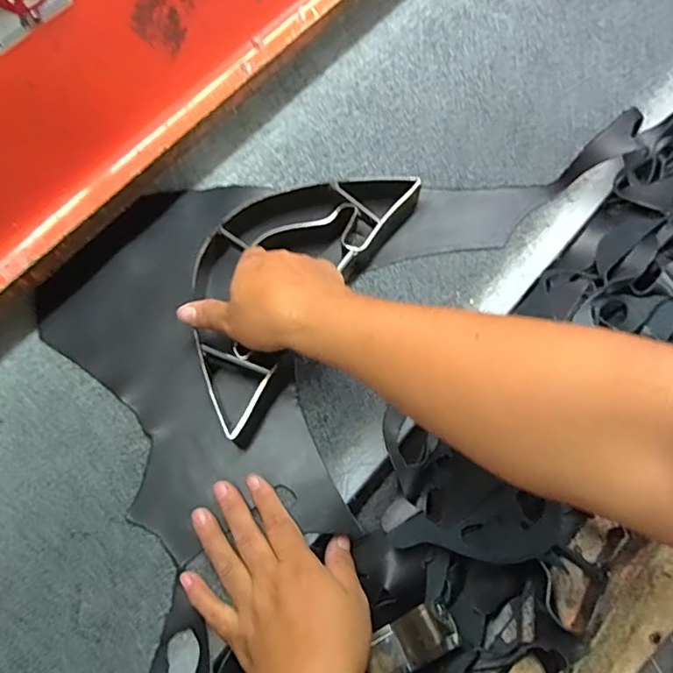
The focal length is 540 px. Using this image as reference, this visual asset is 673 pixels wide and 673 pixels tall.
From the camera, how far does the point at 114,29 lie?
0.392 m

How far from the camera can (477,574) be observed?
16.03 inches

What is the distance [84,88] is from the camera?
403 mm

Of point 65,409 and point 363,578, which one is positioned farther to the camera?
point 65,409

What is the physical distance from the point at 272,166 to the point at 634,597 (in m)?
0.472

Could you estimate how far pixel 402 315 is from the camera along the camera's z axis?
0.323m

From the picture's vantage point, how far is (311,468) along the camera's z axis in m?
0.424

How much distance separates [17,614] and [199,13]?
477 millimetres

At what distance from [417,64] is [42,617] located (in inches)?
23.76

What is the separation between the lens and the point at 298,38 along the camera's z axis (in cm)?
51.4

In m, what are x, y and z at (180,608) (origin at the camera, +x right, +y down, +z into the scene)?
(-0.112, 0.196, 0.389)

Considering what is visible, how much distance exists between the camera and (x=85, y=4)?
0.364 meters

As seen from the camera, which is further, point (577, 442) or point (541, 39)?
point (541, 39)

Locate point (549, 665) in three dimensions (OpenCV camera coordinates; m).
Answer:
(0.150, 0.231, 0.380)

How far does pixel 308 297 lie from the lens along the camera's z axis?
35.8 cm

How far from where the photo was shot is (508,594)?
1.269ft

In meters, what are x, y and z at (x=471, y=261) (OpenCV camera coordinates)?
(0.121, -0.067, 0.486)

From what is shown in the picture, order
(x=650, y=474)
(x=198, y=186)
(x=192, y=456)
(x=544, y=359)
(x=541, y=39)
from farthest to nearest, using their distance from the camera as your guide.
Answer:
(x=541, y=39)
(x=198, y=186)
(x=192, y=456)
(x=544, y=359)
(x=650, y=474)

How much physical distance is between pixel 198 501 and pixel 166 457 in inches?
1.84

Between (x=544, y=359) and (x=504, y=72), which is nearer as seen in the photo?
(x=544, y=359)

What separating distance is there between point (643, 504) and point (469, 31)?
535 mm

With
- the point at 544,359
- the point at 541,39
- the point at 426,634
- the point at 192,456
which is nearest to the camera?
the point at 544,359

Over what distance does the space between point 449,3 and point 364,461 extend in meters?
0.515
